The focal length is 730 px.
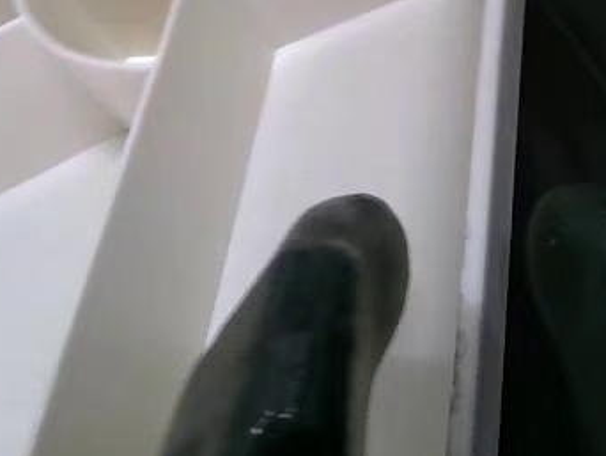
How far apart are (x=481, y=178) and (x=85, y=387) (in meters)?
0.066

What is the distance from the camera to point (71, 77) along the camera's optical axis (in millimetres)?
174

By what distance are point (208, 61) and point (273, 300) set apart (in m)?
0.100

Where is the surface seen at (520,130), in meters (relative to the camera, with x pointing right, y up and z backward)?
(0.044, 0.020, -0.139)

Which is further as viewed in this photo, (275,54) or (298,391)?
(275,54)

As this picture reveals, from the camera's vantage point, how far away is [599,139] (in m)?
0.130

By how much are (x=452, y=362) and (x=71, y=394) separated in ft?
0.182

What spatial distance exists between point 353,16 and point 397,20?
1.2cm

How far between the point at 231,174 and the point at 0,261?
0.064 meters

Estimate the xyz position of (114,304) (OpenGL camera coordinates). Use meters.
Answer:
(-0.031, -0.013, -0.124)

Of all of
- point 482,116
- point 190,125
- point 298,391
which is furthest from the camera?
point 190,125

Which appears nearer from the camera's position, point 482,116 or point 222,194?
point 482,116

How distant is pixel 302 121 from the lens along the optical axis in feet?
0.536

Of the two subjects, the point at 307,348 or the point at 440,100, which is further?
the point at 440,100

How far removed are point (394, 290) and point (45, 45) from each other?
4.57 inches

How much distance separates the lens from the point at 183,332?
0.452 feet

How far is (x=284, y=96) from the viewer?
0.558ft

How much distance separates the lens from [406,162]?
14.5 centimetres

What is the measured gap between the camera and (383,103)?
0.510ft

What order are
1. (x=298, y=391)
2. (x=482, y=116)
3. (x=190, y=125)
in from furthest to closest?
(x=190, y=125) > (x=482, y=116) > (x=298, y=391)

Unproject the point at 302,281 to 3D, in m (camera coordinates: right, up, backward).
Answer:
(0.000, -0.005, -0.074)

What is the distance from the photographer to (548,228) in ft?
0.289

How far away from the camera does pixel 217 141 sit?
158 millimetres
